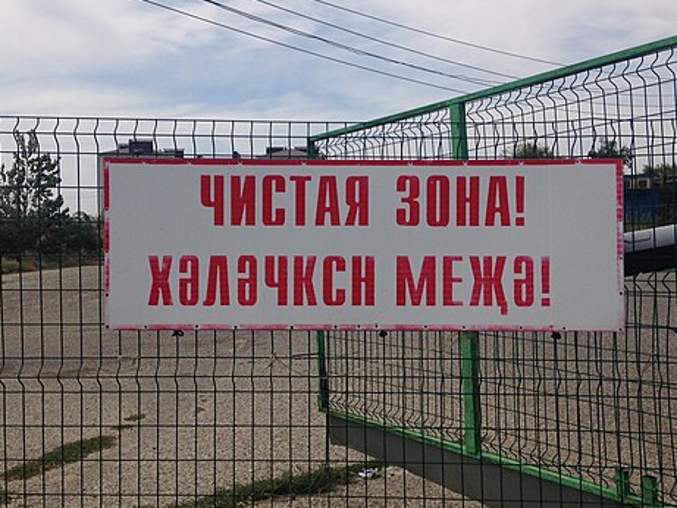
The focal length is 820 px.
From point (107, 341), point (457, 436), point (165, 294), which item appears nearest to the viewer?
point (165, 294)

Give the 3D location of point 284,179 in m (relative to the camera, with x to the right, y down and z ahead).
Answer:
(-0.25, -0.34, 3.76)

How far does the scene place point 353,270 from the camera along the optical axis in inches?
148

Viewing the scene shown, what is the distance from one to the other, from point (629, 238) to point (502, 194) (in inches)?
27.5

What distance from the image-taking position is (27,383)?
1082 cm

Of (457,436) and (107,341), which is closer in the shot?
(457,436)

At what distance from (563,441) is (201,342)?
8.89 meters

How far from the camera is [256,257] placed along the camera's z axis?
3759mm

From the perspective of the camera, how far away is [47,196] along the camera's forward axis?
3851mm

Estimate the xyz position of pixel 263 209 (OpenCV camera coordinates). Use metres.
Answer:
(-0.35, -0.21, 3.76)

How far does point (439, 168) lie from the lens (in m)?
3.76

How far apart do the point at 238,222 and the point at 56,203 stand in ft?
2.91

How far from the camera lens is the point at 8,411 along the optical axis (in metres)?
9.40

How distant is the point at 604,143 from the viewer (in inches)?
157

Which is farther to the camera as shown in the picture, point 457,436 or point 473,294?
point 457,436

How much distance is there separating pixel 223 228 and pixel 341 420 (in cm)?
326

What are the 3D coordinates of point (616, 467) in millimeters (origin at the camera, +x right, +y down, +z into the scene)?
(1453, 1119, 4312)

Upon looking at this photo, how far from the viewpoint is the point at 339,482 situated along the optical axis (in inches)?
239

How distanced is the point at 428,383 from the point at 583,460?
1.30m

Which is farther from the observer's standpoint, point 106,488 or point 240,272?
point 106,488

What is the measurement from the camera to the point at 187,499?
571 cm

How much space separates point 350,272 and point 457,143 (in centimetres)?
150

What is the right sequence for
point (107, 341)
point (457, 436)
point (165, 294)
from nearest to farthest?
point (165, 294)
point (457, 436)
point (107, 341)
